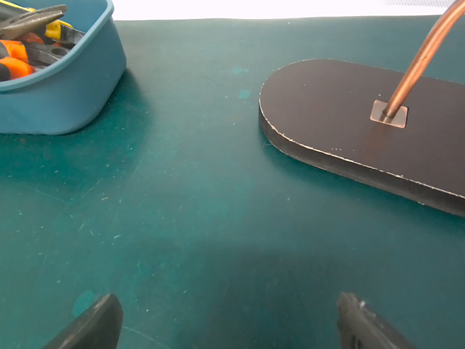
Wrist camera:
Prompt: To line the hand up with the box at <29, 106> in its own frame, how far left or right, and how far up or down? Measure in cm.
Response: 17.6 centimetres left, then 5.0 centimetres up.

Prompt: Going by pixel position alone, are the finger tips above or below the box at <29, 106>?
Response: Below.

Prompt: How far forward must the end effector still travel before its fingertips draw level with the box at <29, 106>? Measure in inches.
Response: 5.8 inches.

